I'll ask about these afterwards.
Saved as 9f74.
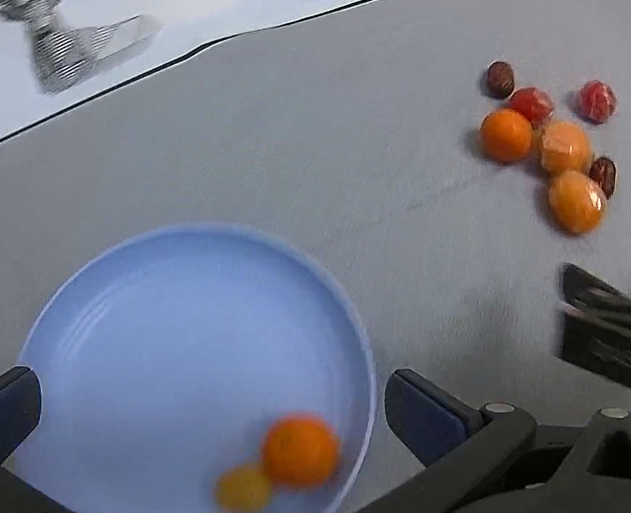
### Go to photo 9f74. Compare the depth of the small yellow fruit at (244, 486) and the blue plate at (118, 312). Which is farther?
the blue plate

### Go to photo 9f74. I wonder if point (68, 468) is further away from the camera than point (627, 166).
no

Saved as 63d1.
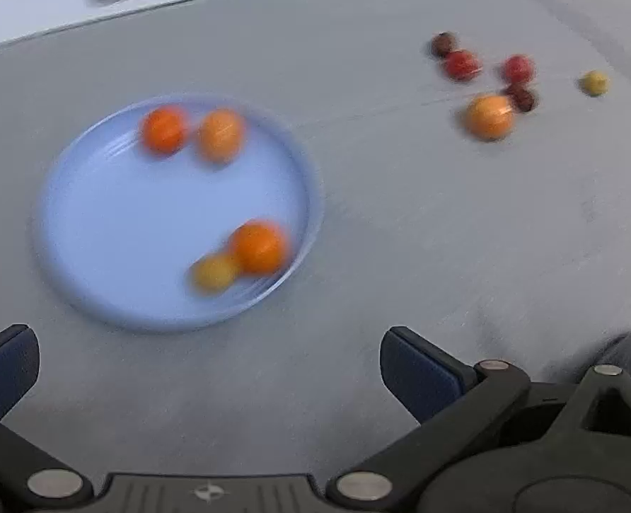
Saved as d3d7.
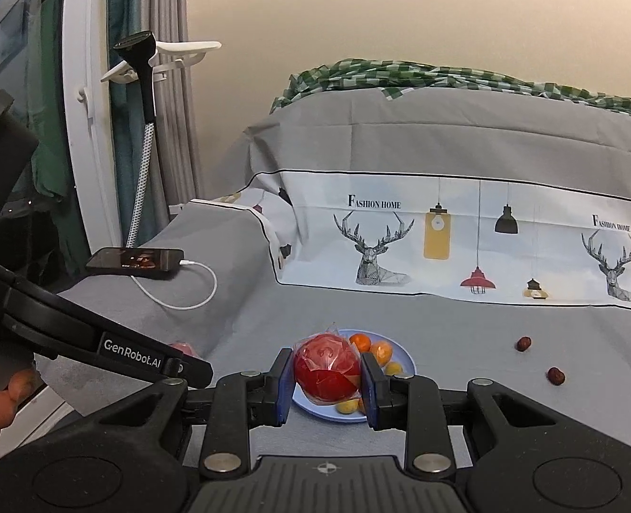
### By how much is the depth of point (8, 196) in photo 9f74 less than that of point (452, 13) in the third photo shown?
427 millimetres

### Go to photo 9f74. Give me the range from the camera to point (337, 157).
around 363 millimetres

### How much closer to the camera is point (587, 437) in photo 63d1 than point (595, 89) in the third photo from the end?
281 millimetres

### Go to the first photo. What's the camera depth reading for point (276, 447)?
around 248 millimetres

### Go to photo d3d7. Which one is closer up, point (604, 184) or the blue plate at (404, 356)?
the blue plate at (404, 356)

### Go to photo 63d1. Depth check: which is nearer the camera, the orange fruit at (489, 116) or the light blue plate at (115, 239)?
the light blue plate

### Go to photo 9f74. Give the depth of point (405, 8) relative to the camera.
around 436 millimetres

